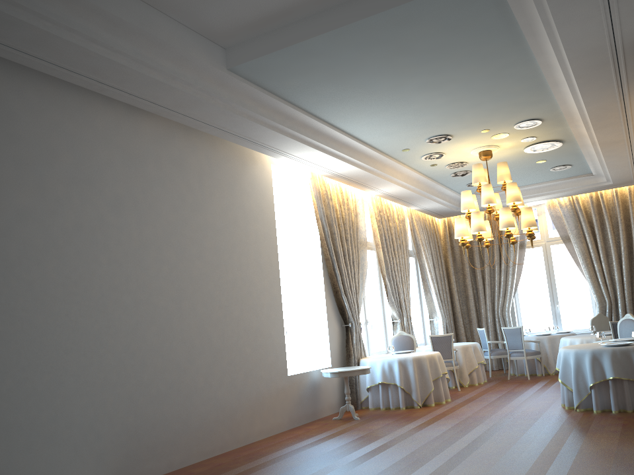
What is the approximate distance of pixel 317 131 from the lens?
8511mm

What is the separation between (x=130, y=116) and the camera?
6784mm

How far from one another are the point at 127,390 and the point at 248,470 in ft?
5.06

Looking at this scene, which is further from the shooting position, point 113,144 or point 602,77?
point 602,77

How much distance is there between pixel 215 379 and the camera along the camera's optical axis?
7359 mm

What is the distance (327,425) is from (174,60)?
219 inches

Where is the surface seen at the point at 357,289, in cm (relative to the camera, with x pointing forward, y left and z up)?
(1082, -76, -97)

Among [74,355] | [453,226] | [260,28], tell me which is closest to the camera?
[74,355]

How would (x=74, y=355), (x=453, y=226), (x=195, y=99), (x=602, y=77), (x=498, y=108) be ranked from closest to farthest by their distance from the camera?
(x=74, y=355), (x=195, y=99), (x=602, y=77), (x=498, y=108), (x=453, y=226)

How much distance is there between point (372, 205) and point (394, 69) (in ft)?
19.0

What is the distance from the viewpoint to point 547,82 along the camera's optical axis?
7.51 meters

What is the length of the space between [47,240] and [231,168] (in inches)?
127

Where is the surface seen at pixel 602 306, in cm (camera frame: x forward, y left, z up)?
(1357, -661, -161)

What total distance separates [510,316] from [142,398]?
34.9 feet

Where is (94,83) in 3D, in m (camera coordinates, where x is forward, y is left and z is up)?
(5.90, 2.23, 1.55)

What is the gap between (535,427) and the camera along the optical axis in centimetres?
717

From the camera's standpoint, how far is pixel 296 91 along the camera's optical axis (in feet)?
23.7

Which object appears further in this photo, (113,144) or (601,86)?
(601,86)

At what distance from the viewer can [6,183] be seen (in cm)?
531

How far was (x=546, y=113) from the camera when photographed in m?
8.85

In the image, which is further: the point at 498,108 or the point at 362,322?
the point at 362,322

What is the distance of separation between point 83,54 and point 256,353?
453cm

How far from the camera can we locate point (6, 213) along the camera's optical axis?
17.3ft
